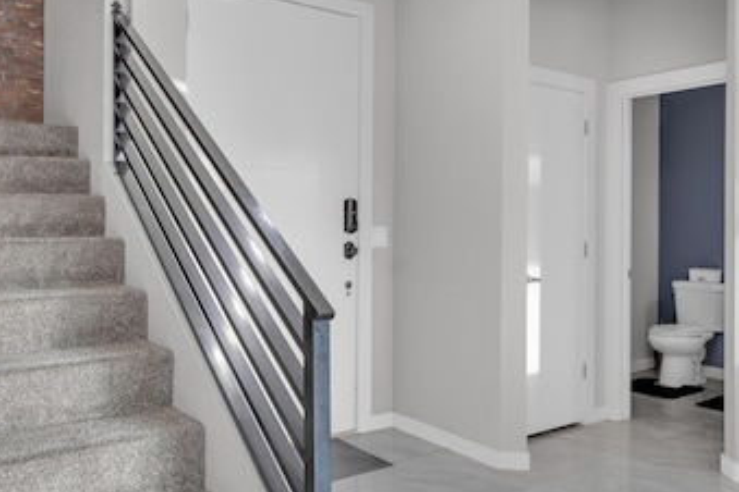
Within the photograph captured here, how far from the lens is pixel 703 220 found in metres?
5.74

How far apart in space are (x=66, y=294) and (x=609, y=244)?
129 inches

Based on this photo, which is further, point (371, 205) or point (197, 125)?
point (371, 205)

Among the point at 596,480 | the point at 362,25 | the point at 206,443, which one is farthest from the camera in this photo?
the point at 362,25

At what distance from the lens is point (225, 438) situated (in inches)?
75.5

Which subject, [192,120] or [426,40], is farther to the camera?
[426,40]

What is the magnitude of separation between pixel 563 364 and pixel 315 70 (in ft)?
7.41

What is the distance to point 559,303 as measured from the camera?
4232mm

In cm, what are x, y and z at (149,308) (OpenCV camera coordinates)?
(-76, 21, 240)

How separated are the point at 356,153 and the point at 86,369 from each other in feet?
7.44

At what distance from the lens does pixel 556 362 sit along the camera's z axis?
421 cm

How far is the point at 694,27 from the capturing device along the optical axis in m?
4.03

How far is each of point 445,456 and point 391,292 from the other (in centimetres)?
99

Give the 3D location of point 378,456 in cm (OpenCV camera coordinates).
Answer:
(4, 109, 369)

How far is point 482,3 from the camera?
3.56m

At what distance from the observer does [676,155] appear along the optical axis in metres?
5.94

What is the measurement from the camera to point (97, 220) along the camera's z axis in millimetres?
2776

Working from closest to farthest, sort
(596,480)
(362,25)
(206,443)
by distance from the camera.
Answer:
1. (206,443)
2. (596,480)
3. (362,25)

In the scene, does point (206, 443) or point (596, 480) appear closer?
point (206, 443)

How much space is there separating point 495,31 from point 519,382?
176 cm

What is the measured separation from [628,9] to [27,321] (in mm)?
3819

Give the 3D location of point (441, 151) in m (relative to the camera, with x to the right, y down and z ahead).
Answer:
(0.39, -0.52, 3.84)

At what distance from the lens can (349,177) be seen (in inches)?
157
